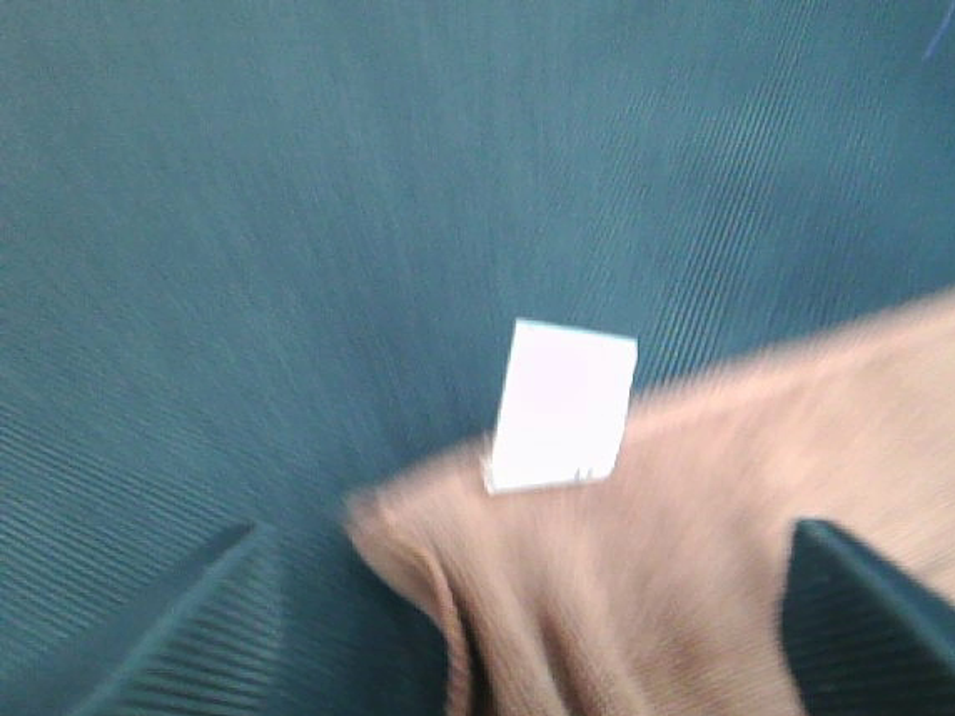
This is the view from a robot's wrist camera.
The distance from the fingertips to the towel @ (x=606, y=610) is eighty-two millimetres.
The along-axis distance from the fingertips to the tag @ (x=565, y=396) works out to one hundred five millimetres.
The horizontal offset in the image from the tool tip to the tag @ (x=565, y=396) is eleven millimetres to the right.
